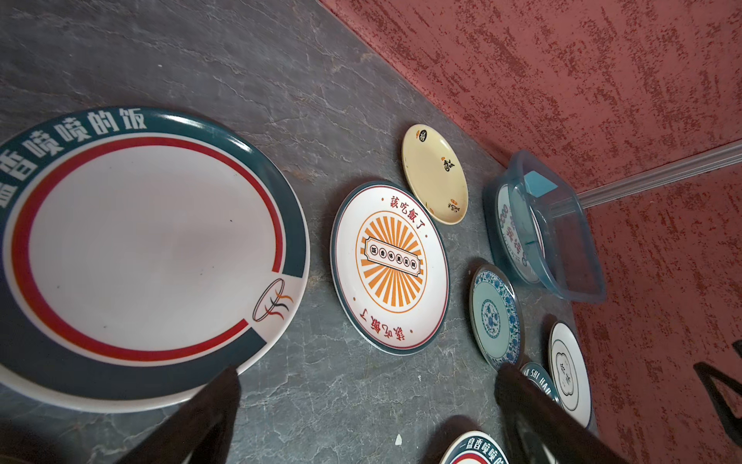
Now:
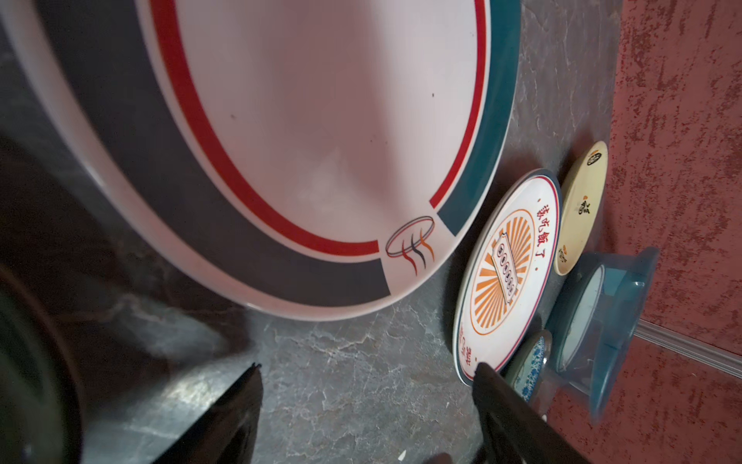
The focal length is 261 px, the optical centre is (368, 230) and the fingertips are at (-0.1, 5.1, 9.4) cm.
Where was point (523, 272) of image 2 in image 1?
[416, 245]
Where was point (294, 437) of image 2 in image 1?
out of view
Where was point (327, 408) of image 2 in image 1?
[287, 440]
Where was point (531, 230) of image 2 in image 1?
[397, 217]
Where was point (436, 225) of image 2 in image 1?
[285, 280]
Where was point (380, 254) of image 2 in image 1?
[250, 324]
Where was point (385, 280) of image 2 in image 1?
[260, 337]
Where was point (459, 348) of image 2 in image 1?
[378, 336]
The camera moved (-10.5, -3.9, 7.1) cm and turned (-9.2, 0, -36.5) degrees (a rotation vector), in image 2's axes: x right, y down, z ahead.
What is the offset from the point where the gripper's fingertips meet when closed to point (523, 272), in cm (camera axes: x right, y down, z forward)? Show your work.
In image 1: (416, 245)
Lens distortion: small
With the camera's turn undone = (416, 245) rotated by (9.2, 0, 36.5) degrees = (410, 231)
Disparity in x = 410 - 523 = -113 px
Pixels from centre = 410 - 368 = 42 px
Depth = (focal length · move right - pixels from centre · move ahead) / disparity = (261 · (-10.5) - 42 · 7.1) / (-113) = (-2740.5 - 298.2) / (-113) = -3038.7 / (-113) = 26.9 cm
Right of the camera ≈ 16.0 cm
Down from the camera ≈ 4.0 cm
From the fingertips = (right, down, depth) - fingertips = (16.0, 4.0, 26.9) - (-0.1, 5.1, 9.4) = (16.1, -1.1, 17.5) cm
Would the fingertips close on that exact spot? no
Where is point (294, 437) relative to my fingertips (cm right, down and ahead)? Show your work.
In image 1: out of view, so can't triangulate
Depth ≈ 13.1 cm
Right of the camera ≈ -3.7 cm
Down from the camera ≈ 9.7 cm
From the fingertips = (right, down, depth) - fingertips = (-3.7, 9.7, 13.1) - (-0.1, 5.1, 9.4) = (-3.6, 4.6, 3.7) cm
Would the fingertips close on that exact spot? no
